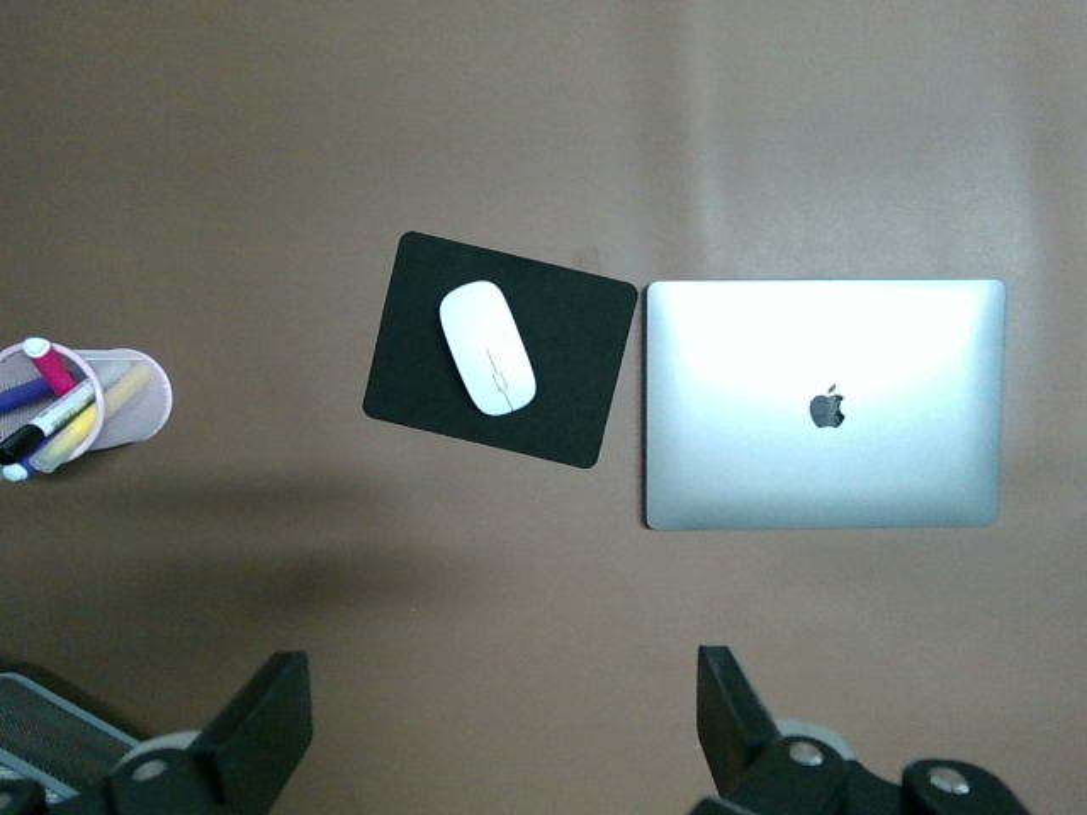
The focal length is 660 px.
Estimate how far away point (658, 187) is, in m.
0.547
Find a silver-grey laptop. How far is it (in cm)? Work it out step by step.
Pixel: (812, 403)
Endpoints: (647, 404), (1001, 404)
Span in pixels = 1001 - 647 = 354 px
Physical span ≈ 30.0 cm
Depth = focal length * physical span / span in pixels = 660 * 30.0 / 354 = 55.9 cm
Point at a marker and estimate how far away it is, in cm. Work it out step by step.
Pixel: (39, 348)
Endpoints: (30, 338), (69, 389)
Span in pixels = sqrt((69 - 30)^2 + (389 - 338)^2) = 64 px
Physical span ≈ 4.4 cm
Depth = focal length * physical span / span in pixels = 660 * 4.4 / 64 = 45.4 cm
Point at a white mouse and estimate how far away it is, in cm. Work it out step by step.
Pixel: (488, 352)
Endpoints: (464, 286), (511, 412)
Span in pixels = sqrt((511 - 464)^2 + (412 - 286)^2) = 134 px
Physical span ≈ 11.0 cm
Depth = focal length * physical span / span in pixels = 660 * 11.0 / 134 = 54.2 cm
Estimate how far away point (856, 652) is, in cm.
57.4
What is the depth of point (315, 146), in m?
0.547
